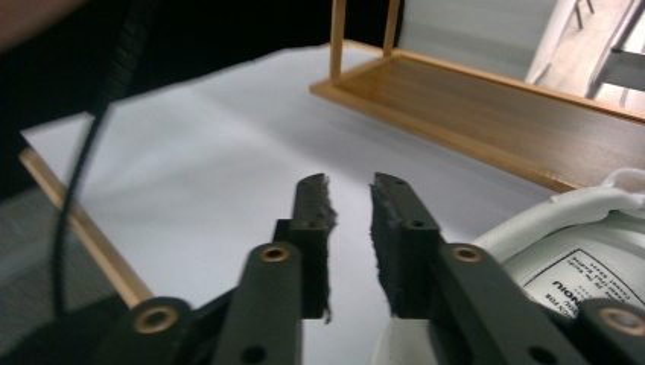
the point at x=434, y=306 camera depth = 7 centimetres
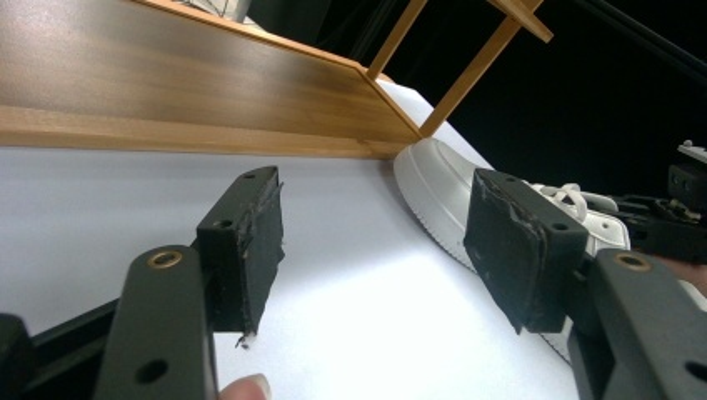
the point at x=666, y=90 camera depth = 96 centimetres
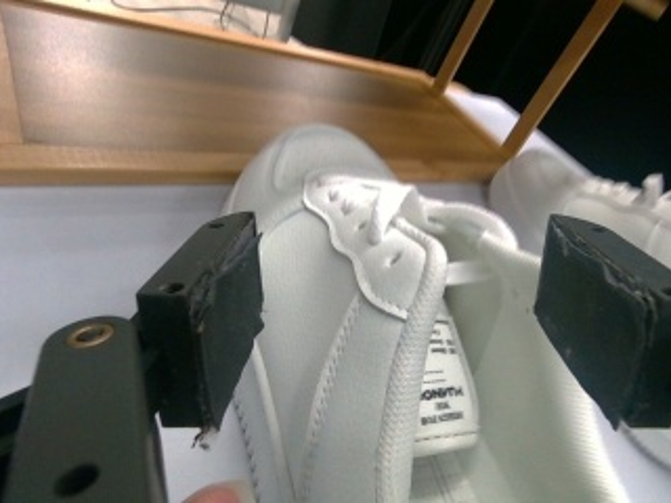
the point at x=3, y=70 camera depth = 28 centimetres
